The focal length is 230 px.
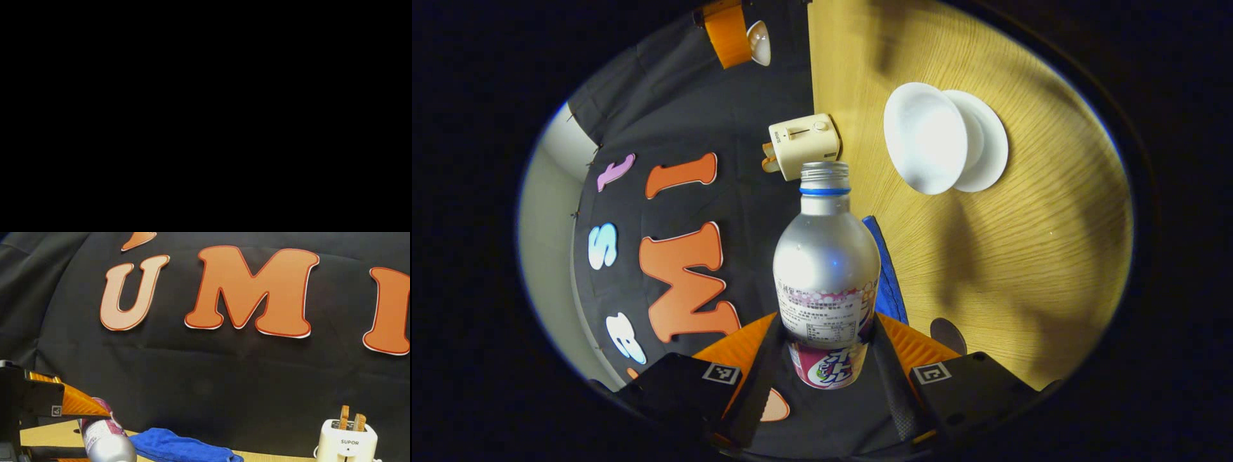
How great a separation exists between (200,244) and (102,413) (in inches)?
27.17

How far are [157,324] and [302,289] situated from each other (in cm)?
45.6

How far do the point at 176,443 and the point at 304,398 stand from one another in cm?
39.5

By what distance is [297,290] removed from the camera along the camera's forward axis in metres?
0.57

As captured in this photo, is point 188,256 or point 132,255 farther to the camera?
point 132,255

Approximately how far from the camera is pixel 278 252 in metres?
0.61

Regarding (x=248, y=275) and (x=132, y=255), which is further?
(x=132, y=255)

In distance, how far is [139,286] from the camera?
0.78 metres

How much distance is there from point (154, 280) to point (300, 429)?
73.3 cm

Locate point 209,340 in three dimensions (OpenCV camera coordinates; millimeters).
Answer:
(10, -22, 658)

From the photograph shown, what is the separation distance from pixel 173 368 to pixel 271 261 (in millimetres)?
466

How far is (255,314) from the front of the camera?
614mm

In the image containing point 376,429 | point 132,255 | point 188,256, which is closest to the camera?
point 376,429

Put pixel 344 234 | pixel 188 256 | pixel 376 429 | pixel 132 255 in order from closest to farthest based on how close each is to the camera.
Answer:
pixel 376 429, pixel 344 234, pixel 188 256, pixel 132 255

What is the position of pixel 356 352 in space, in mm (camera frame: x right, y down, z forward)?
(389, -1, 492)

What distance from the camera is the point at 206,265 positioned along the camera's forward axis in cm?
69.6

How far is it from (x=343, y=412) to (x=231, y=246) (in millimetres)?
652

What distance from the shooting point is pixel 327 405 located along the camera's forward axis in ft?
1.70

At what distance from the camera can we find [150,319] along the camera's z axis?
74.0 centimetres

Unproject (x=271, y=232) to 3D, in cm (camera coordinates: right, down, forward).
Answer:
(17.7, -44.8, 64.0)

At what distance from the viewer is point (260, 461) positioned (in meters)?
0.54

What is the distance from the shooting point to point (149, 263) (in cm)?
78.6

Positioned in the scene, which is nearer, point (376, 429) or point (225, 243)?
point (376, 429)
